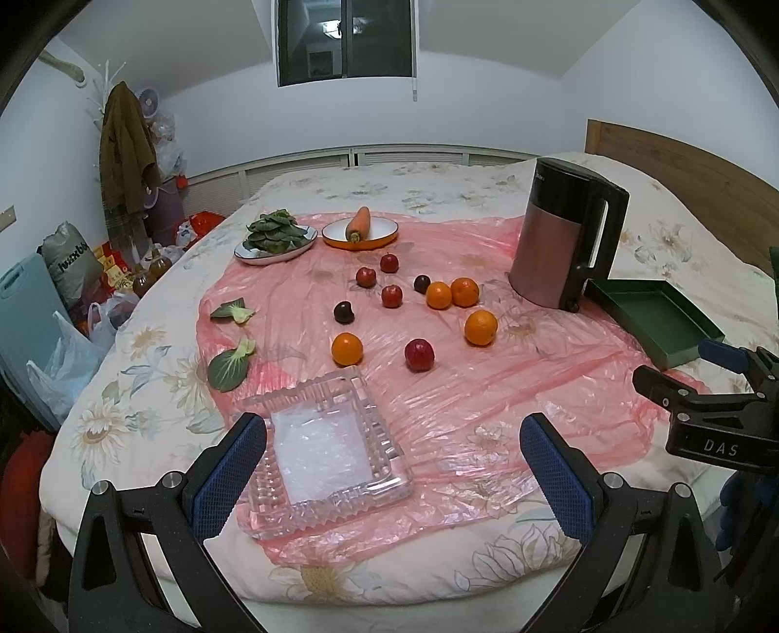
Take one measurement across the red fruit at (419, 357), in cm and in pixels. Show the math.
Real size ≈ 3.7 cm
Edges: (418, 338), (421, 372)
Size in pixels = sqrt((421 - 418)^2 + (372 - 338)^2) = 34 px
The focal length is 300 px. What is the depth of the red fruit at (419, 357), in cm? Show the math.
Distance from the camera = focal length * real size / size in pixels = 300 * 3.7 / 34 = 32.6 cm
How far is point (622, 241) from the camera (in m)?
0.676
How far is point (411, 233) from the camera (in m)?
0.651
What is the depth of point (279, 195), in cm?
102.6
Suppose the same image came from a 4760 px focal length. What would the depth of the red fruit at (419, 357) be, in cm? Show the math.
Distance from the camera = focal length * real size / size in pixels = 4760 * 3.7 / 34 = 518.0 cm
